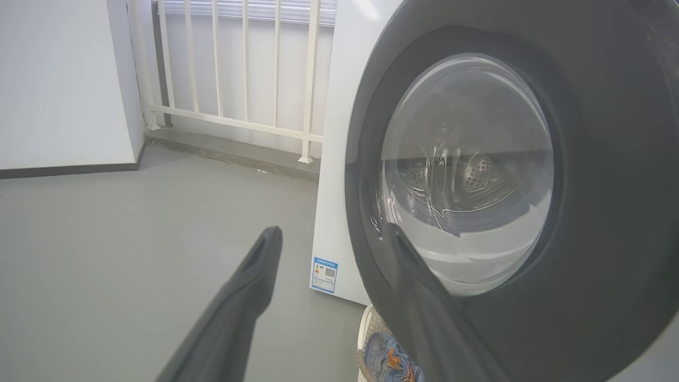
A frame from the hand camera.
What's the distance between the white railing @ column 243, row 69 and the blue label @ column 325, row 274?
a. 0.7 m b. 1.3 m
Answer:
b
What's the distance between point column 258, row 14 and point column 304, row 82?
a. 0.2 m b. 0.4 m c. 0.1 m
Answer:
b
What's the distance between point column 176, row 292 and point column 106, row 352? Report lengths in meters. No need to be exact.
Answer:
0.2 m
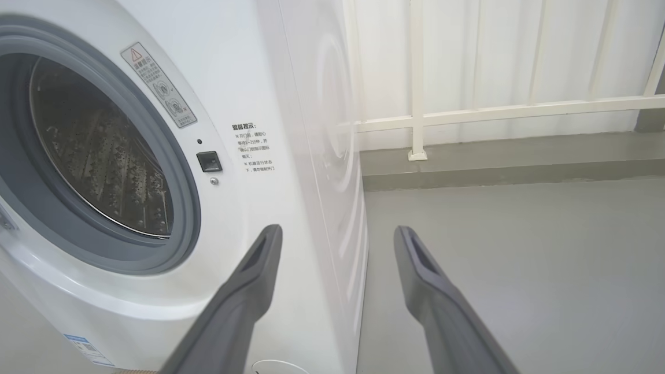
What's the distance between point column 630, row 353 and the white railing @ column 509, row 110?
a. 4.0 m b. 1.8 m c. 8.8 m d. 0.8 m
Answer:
d
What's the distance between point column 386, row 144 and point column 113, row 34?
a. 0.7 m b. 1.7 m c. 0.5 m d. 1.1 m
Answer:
d
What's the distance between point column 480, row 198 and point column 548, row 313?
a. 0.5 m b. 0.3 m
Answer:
a
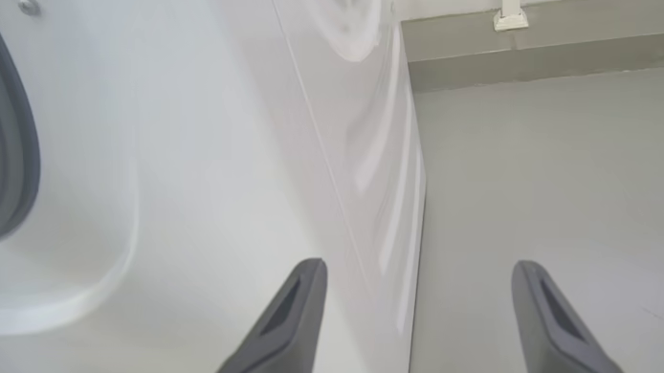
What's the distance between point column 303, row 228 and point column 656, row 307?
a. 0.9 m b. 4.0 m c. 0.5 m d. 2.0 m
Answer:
c
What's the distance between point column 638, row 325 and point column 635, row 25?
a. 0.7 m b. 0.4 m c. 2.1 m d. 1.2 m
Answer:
a
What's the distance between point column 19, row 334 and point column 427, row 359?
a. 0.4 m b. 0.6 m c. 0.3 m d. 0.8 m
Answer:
a
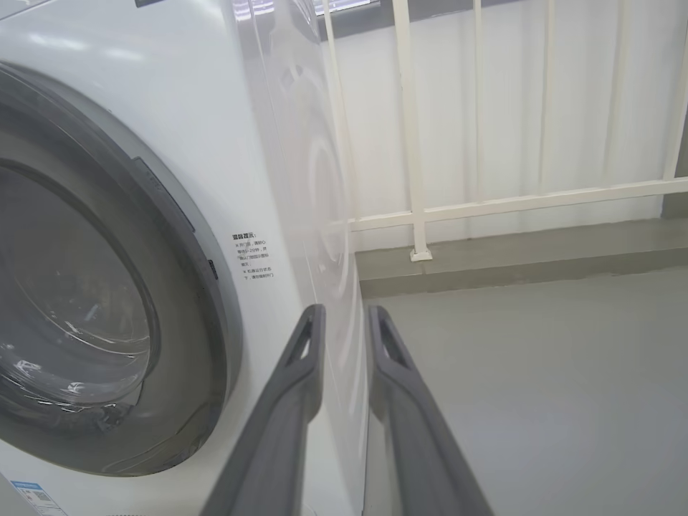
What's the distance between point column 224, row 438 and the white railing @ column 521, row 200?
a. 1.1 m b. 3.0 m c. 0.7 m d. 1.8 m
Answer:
a
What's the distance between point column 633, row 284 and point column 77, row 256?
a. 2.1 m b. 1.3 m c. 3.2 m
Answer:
b
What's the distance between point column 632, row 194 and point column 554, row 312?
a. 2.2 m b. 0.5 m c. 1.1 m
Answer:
b
